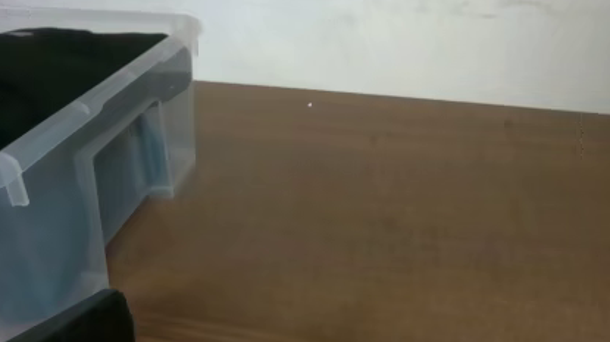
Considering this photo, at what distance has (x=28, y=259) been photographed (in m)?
0.273

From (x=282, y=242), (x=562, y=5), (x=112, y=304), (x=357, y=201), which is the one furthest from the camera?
(x=562, y=5)

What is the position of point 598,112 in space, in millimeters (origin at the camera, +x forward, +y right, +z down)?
(566, 375, -74)

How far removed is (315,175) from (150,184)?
14.6 centimetres

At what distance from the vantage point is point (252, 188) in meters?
0.444

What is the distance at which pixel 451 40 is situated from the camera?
560 millimetres

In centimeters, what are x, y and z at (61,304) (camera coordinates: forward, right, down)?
(31.0, -14.5, 8.0)

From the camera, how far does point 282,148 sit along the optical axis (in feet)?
1.663

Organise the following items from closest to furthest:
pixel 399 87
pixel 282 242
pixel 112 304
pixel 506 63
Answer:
1. pixel 112 304
2. pixel 282 242
3. pixel 506 63
4. pixel 399 87

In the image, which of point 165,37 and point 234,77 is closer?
point 165,37

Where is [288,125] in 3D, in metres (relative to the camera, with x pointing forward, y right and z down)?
(0.550, -0.017, -0.053)

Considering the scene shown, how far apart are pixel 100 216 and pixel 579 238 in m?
0.369

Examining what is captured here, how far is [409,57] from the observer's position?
584 millimetres

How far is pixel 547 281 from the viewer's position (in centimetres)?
33.5

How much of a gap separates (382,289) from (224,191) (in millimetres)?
178

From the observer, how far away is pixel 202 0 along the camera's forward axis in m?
0.605

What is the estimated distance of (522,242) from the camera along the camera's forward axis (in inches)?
14.57

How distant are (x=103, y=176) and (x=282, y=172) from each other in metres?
0.171

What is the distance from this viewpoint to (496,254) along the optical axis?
360 mm

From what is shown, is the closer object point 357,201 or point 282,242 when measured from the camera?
point 282,242

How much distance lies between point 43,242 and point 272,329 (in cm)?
14.0

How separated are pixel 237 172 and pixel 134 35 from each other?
0.155 metres

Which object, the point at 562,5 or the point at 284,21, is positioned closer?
the point at 562,5
